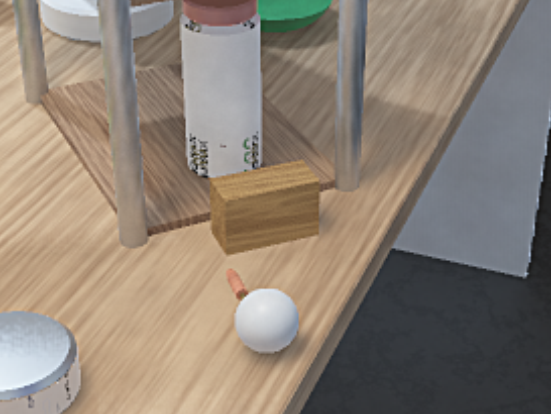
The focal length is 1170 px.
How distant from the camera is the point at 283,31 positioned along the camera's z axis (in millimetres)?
1197

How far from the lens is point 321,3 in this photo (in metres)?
1.235

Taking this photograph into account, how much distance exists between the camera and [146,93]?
1081mm

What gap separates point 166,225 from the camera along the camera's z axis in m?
0.903

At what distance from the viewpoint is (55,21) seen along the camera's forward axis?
3.907 ft

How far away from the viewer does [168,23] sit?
123.1 centimetres
